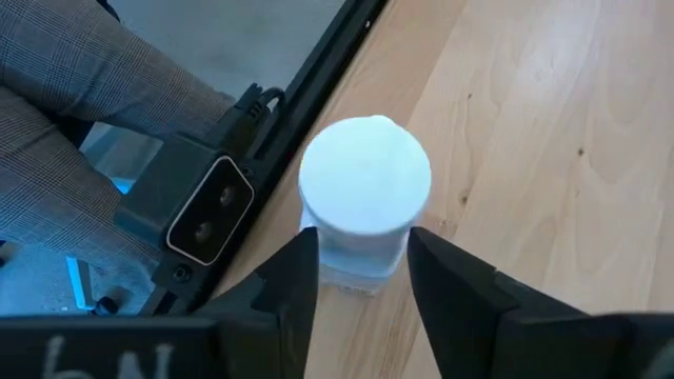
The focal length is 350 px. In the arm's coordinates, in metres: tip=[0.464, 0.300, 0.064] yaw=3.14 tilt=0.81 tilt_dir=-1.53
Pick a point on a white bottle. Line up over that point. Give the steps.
White bottle: at (364, 200)
Going straight down, the gripper lands at: (368, 247)
Offset right in the picture ≈ -0.002 m
Offset up in the picture ≈ 0.010 m
Picture right, in the arm's axes = (cos(yaw), sin(yaw)) = (cos(3.14), sin(3.14)) = (-1.000, 0.002)
Picture up, in the arm's axes = (-sin(yaw), cos(yaw)) = (-0.002, -1.000)
Move = offset right × picture right + offset up × picture up = -0.002 × (-1.000, 0.002) + 0.010 × (-0.002, -1.000) = (0.002, -0.010) m
New position = tip + move = (0.464, 0.300) + (0.002, -0.010) = (0.466, 0.290) m
Distance to move = √(0.002² + (-0.010)²) = 0.010 m
Lined up before moving (within 0.02 m)? 0.010 < 0.02, so yes
